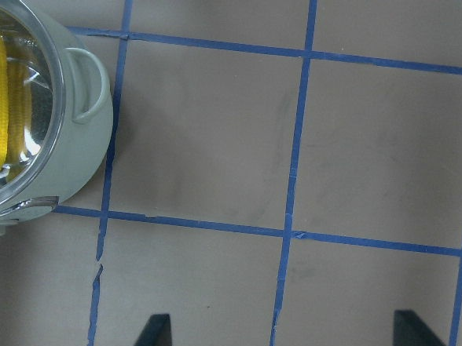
Operator: How much reach is still needed along the approach axis to get level with the lid, in inches?
Robot: 11.6 in
Operator: Is the lid higher or lower than the gripper's aim point in the wrist camera, and by what distance, in inches?
Robot: Up 6.9 in
Operator: how much to nudge the hand left or right for the lid
(Unit: inches)
Robot: Left 11.2 in
